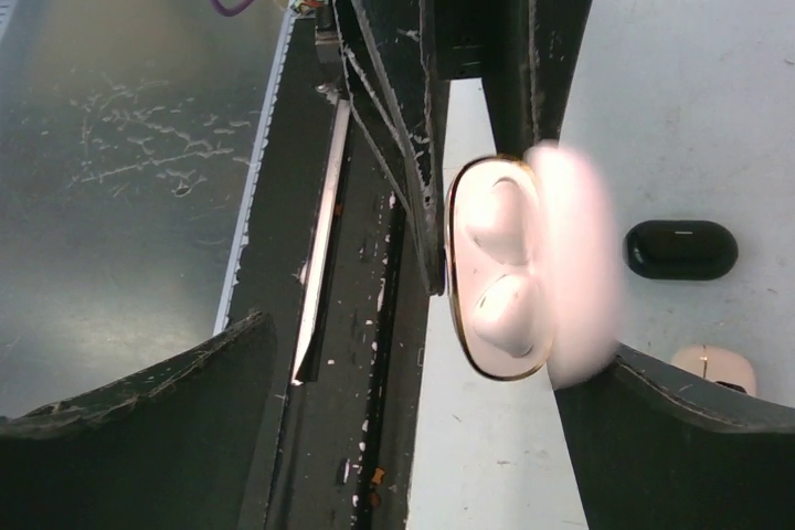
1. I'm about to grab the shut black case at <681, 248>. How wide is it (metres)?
0.038 m.
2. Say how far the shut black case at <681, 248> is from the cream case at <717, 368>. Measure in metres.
0.074 m.
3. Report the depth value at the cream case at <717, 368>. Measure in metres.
0.271 m.
